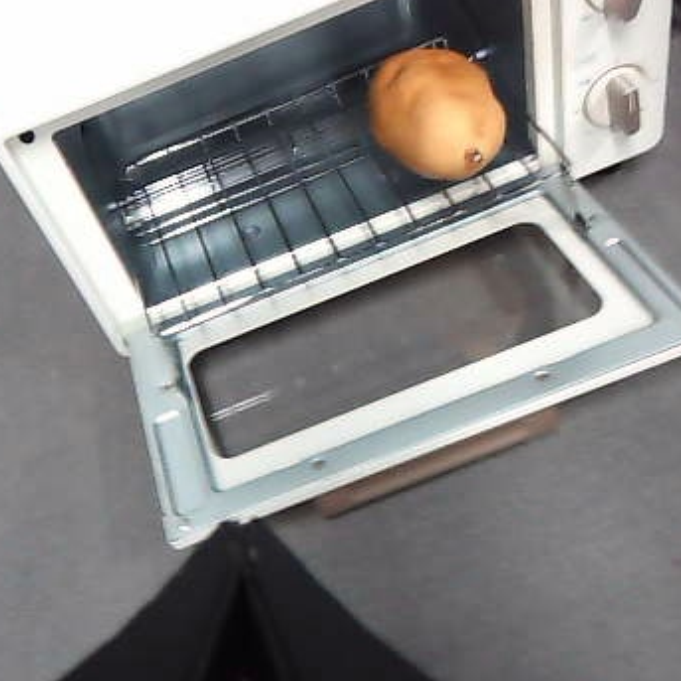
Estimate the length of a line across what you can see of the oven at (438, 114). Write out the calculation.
Physical size ≈ 35.5 cm
Edge pixels: (62, 258), (668, 27)
Size in the image = √((668 - 62)² + (258 - 27)²) = 649 px
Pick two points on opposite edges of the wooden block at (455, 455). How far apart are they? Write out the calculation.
Physical size ≈ 14.0 cm
Edge pixels: (318, 509), (558, 415)
Size in the image = √((558 - 318)² + (509 - 415)²) = 258 px
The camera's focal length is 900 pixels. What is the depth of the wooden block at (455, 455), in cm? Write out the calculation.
Depth = focal length × physical size / size in the image = 900 × 14.0 / 258 = 48.8 cm
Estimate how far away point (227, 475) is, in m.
0.47
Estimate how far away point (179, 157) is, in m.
0.66
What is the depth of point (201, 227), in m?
0.61
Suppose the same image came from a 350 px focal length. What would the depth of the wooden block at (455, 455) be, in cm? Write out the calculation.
Depth = focal length × physical size / size in the image = 350 × 14.0 / 258 = 19.0 cm
